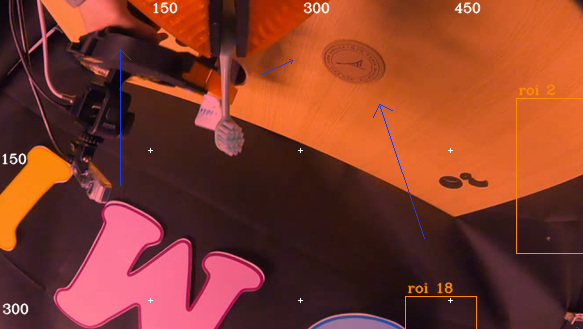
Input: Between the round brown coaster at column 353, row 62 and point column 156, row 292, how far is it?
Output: ~557 millimeters
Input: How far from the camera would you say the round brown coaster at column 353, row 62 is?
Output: ~404 millimeters
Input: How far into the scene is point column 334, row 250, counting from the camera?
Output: ~544 millimeters
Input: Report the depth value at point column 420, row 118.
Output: ~454 millimeters
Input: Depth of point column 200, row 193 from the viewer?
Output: ~549 millimeters
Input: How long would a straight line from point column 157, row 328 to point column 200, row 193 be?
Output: ~319 millimeters
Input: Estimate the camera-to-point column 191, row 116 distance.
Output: ~650 millimeters
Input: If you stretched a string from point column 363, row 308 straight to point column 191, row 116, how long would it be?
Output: ~620 millimeters
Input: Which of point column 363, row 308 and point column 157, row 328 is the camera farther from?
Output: point column 363, row 308
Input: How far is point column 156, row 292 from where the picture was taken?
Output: ~427 millimeters
